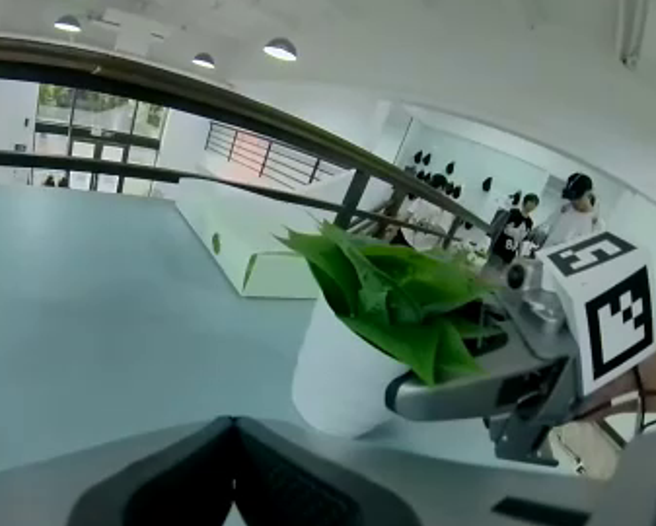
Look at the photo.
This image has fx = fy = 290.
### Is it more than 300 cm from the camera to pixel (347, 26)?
yes

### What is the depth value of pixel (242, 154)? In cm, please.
600.1 cm

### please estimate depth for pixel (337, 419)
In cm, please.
18.8 cm

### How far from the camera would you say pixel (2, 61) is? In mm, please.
238 mm

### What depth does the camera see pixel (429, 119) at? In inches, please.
190.1 in

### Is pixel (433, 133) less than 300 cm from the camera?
no

